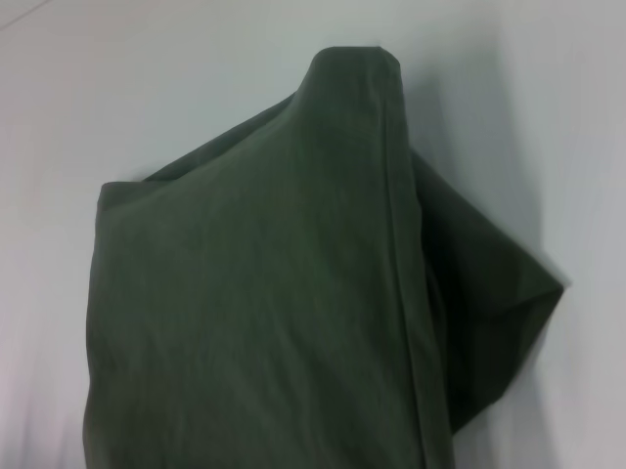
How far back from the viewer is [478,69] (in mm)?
281

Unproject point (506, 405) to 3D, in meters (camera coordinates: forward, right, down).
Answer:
(0.244, 0.077, 0.069)

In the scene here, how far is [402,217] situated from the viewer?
0.229 m

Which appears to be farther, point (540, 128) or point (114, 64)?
point (114, 64)

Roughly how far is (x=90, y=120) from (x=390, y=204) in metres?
0.392

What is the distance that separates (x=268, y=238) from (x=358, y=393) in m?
0.084

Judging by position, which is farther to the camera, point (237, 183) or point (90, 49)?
point (90, 49)

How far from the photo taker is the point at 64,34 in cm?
59.7

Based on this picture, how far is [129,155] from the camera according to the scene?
1.580 feet

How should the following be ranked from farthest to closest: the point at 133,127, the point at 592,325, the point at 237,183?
the point at 133,127, the point at 237,183, the point at 592,325

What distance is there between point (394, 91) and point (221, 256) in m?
0.121

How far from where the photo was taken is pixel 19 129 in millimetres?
627

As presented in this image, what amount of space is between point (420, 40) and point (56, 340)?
1.263 ft

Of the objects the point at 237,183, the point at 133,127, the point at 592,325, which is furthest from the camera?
the point at 133,127

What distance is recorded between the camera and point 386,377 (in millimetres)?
226

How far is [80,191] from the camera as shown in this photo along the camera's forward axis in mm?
522

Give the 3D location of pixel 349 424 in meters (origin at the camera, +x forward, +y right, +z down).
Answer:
(0.236, 0.012, 0.075)

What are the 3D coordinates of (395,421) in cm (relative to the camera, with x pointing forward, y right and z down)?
(22.4, 2.9, 7.0)

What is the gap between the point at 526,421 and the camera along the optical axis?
0.784ft

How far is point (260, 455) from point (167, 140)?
26.7cm

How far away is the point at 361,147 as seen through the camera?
0.790 ft

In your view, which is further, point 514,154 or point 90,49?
point 90,49

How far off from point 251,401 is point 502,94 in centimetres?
18.0
